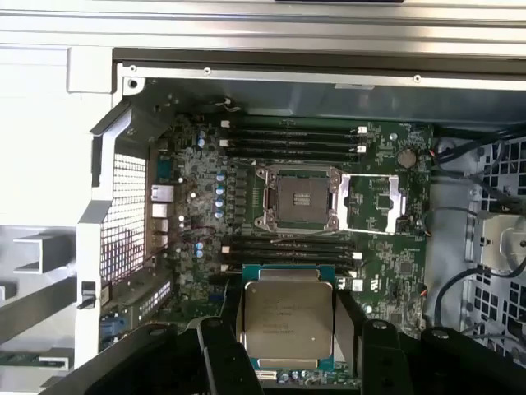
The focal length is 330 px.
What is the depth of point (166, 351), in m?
0.10
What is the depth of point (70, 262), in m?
0.39
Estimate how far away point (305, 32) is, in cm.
20.8
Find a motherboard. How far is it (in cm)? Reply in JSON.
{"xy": [289, 192], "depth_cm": 36.4}
